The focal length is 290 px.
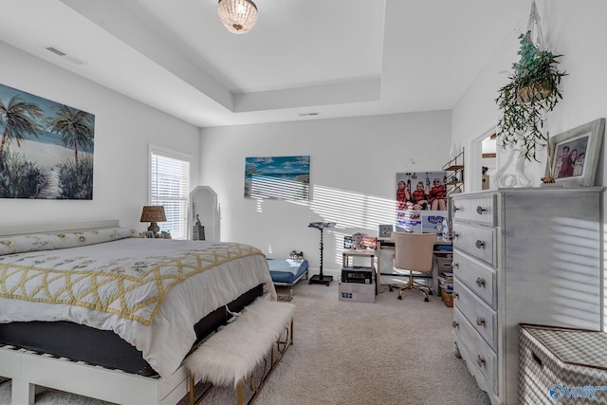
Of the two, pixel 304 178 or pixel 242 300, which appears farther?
pixel 304 178

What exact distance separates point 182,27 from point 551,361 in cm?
366

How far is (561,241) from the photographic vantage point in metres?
1.44

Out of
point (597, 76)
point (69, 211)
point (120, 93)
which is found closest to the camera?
point (597, 76)

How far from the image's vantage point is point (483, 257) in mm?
1703

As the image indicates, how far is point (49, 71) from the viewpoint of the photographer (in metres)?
3.00

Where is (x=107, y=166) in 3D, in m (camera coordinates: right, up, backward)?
(-2.52, 0.46, -3.66)

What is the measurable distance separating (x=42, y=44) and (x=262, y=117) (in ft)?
9.10

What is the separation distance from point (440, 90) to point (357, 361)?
335cm

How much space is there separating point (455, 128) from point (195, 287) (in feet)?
13.3

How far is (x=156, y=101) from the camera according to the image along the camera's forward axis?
13.5 ft

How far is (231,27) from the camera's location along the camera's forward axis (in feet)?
7.38

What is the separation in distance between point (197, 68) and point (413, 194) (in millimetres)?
3593

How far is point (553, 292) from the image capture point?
1.44 meters

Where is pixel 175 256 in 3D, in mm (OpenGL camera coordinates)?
(-964, -408, -2154)

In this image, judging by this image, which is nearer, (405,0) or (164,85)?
(405,0)

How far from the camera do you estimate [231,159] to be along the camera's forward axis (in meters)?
5.37

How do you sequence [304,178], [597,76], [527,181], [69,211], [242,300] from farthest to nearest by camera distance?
[304,178], [69,211], [242,300], [527,181], [597,76]

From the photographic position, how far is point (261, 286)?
9.52 feet

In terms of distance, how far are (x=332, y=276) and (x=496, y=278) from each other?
336 cm

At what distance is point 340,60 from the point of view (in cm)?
348

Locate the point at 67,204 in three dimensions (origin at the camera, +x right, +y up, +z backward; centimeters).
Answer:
(-264, -2, -320)

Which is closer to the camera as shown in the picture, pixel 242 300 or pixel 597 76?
pixel 597 76
